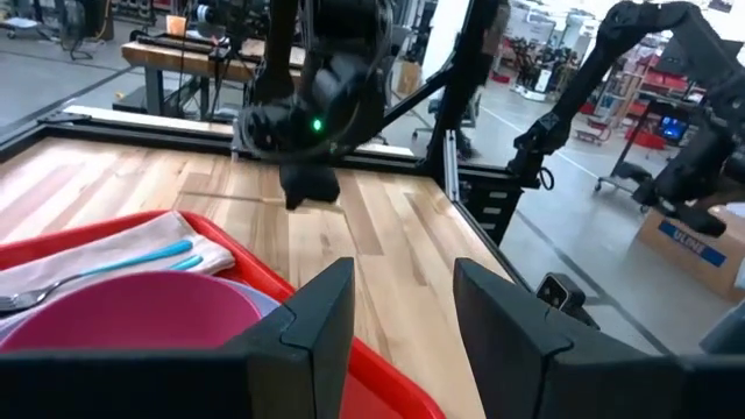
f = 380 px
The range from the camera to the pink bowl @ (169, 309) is 305 millimeters.
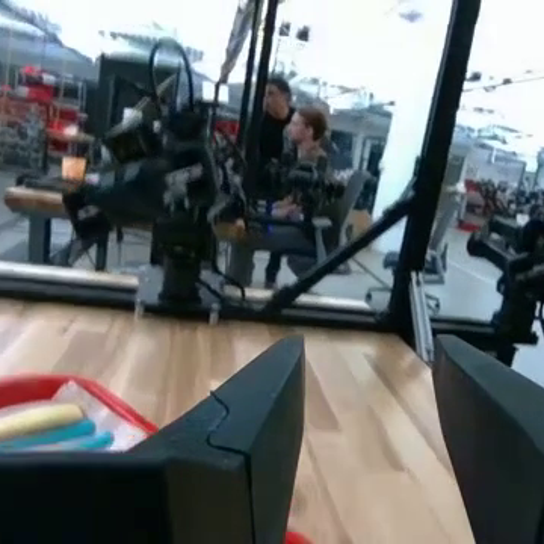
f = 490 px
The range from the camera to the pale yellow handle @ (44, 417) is 408 millimeters.
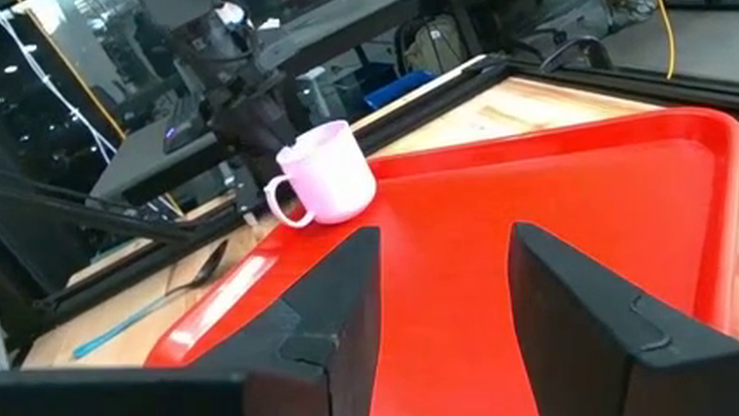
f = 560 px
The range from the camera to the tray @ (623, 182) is 449 millimeters.
